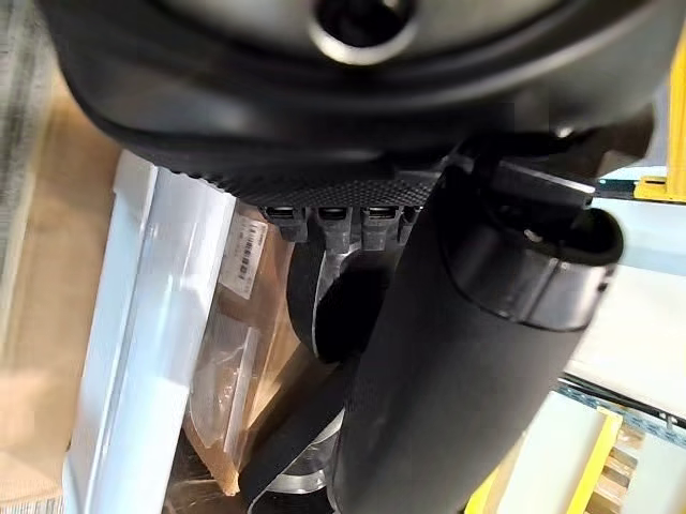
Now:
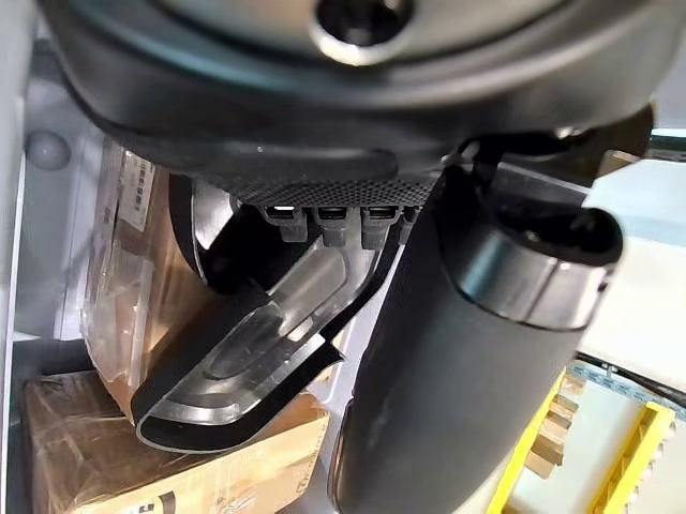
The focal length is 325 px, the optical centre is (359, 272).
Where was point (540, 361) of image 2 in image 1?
on the gripper
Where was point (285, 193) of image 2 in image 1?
on the gripper
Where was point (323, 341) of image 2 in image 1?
hidden
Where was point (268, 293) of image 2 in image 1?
hidden
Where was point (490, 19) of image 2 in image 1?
on the gripper
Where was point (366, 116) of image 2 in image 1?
on the gripper
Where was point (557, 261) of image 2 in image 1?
on the gripper
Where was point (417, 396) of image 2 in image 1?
on the gripper
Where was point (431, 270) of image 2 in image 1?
on the gripper
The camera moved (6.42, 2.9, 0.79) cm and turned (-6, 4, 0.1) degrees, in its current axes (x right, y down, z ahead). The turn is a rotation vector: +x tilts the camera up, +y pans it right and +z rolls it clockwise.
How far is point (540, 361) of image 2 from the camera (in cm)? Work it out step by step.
In image 1: it moves with the camera, so can't triangulate
Depth ≈ 6.4 cm
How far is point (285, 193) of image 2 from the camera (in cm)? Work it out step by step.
In image 1: it moves with the camera, so can't triangulate
Depth ≈ 9.0 cm
